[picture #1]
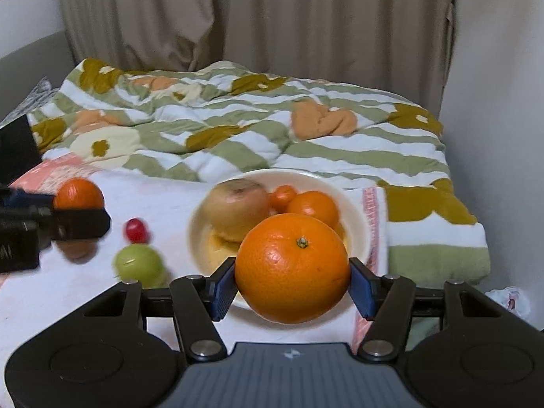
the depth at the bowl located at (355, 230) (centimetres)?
32.2
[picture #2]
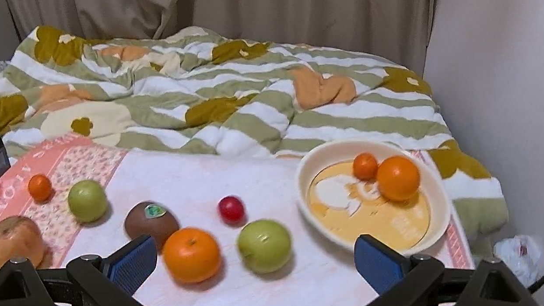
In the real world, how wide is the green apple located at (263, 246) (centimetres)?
5.2
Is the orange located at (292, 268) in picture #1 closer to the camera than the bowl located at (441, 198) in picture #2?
Yep
